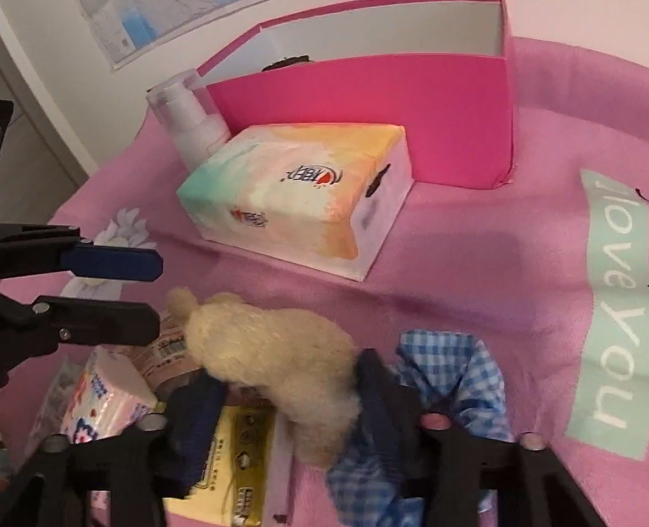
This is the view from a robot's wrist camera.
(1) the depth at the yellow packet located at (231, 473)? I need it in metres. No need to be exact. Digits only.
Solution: 0.11
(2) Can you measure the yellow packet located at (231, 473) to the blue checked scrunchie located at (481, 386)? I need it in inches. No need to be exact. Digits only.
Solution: 4
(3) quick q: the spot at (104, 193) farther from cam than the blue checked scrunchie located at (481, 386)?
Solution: Yes
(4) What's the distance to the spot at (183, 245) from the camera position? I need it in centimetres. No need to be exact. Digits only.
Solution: 26
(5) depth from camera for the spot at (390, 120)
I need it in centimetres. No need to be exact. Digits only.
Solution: 19
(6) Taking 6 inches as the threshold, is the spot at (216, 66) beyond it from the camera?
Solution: Yes
